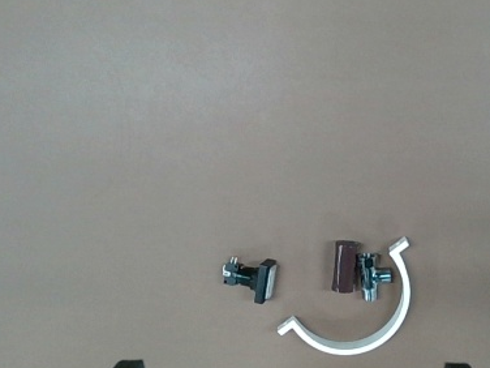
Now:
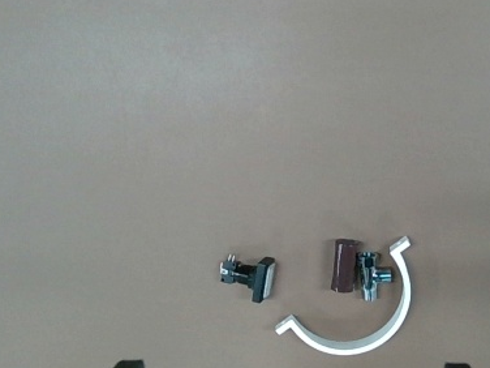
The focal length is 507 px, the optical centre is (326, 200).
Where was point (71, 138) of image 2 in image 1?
[76, 144]
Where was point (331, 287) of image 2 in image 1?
[332, 288]
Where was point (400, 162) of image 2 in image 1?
[398, 164]
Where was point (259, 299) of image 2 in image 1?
[262, 300]
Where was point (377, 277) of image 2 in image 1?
[377, 277]
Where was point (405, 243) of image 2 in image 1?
[404, 243]
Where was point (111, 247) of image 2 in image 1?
[115, 250]
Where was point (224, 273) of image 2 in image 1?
[227, 275]
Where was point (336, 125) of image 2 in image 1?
[335, 129]
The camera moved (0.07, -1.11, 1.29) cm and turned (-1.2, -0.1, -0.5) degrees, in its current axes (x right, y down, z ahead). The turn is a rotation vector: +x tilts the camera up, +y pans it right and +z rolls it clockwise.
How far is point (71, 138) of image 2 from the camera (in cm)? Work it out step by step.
In image 1: (76, 144)
Lens distortion: small
Corrected for the turn = (76, 144) rotated by (1.2, 0.1, 0.5) degrees = (77, 131)
Disparity in y = 131 − 138 = -7 px, too small to triangulate
Depth ≈ 61.5 cm
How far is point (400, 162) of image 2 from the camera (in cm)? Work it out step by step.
In image 1: (398, 164)
Lens distortion: small
Corrected for the turn = (398, 164) rotated by (1.2, 0.1, 0.5) degrees = (399, 154)
Disparity in y = 154 − 162 = -8 px, too small to triangulate
Depth ≈ 61.0 cm
